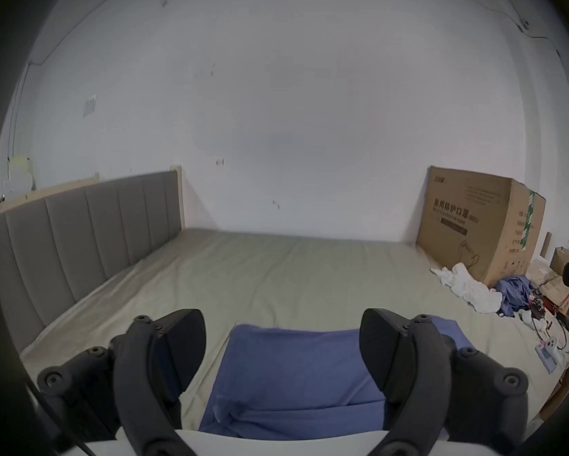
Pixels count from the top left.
Where along the depth axis is the surface at [404, 186], counting from the camera in inches? Answer: Around 38.7 inches.
Distance of the surface at [372, 351] relative to the surface at [404, 186] in inches? Answer: Around 45.6 inches.
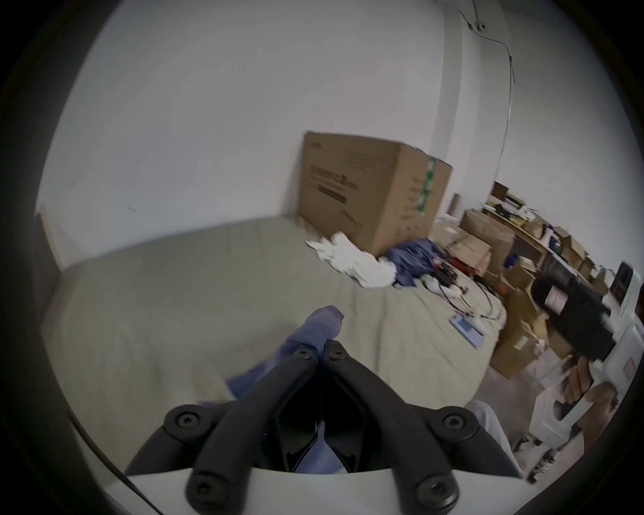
Where along the depth axis is the surface at [428, 368], counting from the camera in inches? Answer: Around 15.7 inches.
Distance of the surface at [467, 264] relative to the surface at [231, 241] in inches? Answer: Around 47.0 inches.
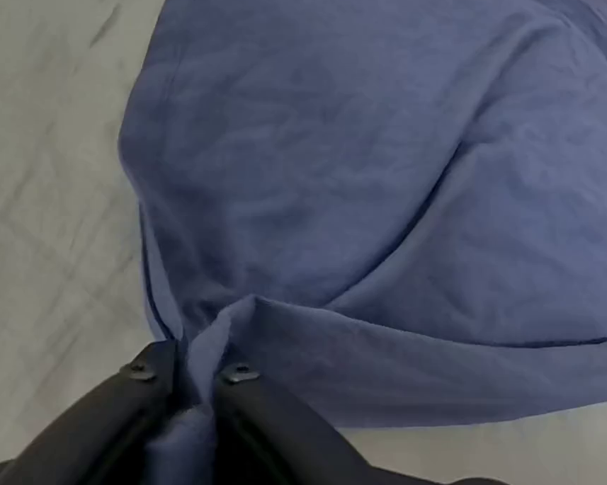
Where along the depth axis is the surface at [42, 421], counting from the camera in inches? Answer: Around 4.4 inches.
Distance of the surface at [265, 330] relative to the surface at [193, 262] in inches? Answer: Around 1.5 inches.
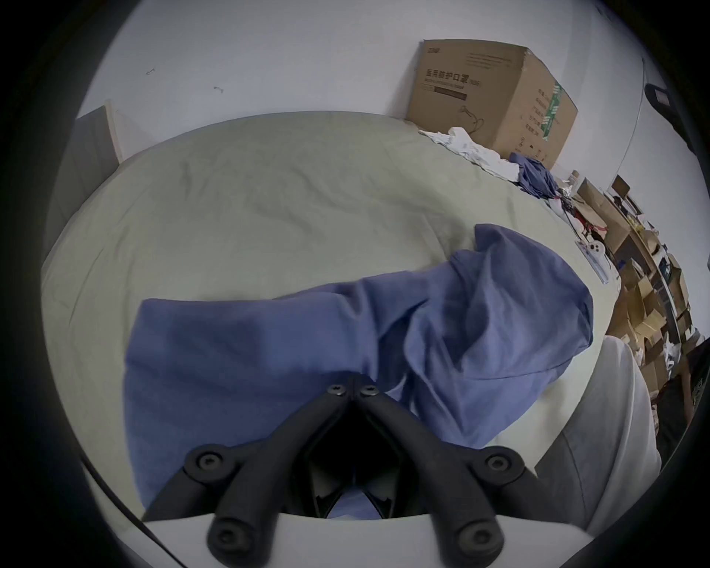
Where along the depth axis is the surface at [331, 183], counting from the camera in inches? Answer: Around 10.3 inches.
Distance of the surface at [231, 281] relative to the surface at [331, 183] in inches? Answer: Around 7.3 inches.
